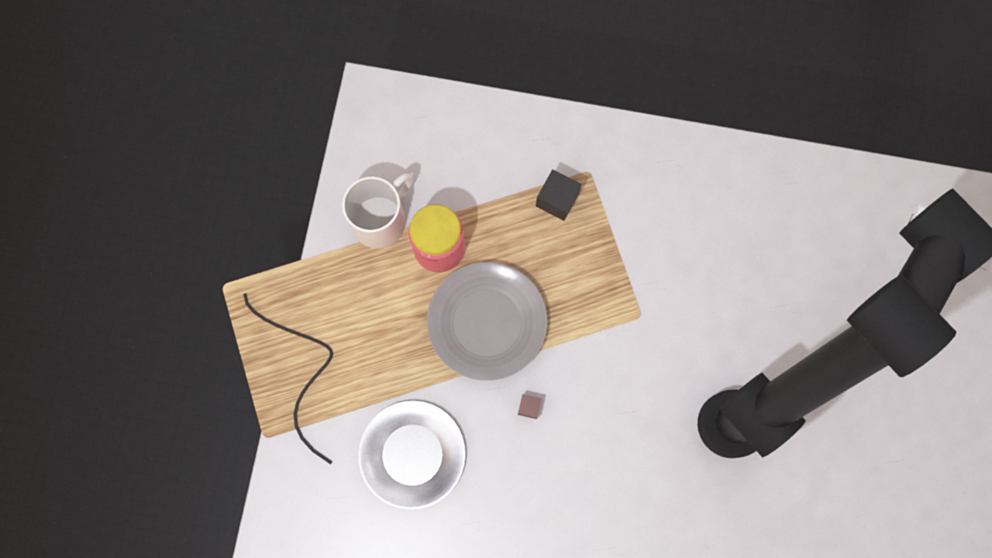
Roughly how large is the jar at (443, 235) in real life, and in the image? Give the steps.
Actual span ≈ 7.4 cm
Opposite edges: (411, 246), (463, 229)
Span in the image = sqrt((463 - 411)^2 + (246 - 229)^2) = 55 px
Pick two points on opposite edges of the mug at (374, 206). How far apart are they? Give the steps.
Actual span ≈ 9.9 cm
Opposite edges: (368, 246), (379, 178)
Span in the image = sqrt((379 - 368)^2 + (246 - 178)^2) = 69 px
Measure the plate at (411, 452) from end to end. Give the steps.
Actual span ≈ 14.9 cm
Opposite edges: (411, 401), (411, 508)
Span in the image = 508 - 401 = 107 px
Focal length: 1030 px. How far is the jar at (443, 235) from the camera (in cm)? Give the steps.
Distance = focal length * actual span / span in the image = 1030 * 7.4 / 55 = 138.6 cm
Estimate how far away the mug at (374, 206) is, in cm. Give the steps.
Distance = focal length * actual span / span in the image = 1030 * 9.9 / 69 = 147.8 cm
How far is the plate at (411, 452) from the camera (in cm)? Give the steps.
Distance = focal length * actual span / span in the image = 1030 * 14.9 / 107 = 143.4 cm
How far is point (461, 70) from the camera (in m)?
2.249
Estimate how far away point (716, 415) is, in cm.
144.2
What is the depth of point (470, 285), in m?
1.506
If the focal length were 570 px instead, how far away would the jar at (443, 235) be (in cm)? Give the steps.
Distance = focal length * actual span / span in the image = 570 * 7.4 / 55 = 76.7 cm
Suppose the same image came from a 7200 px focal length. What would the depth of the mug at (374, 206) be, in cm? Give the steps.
Distance = focal length * actual span / span in the image = 7200 * 9.9 / 69 = 1033.0 cm
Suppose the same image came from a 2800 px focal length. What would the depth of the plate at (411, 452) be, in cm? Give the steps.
Distance = focal length * actual span / span in the image = 2800 * 14.9 / 107 = 389.9 cm
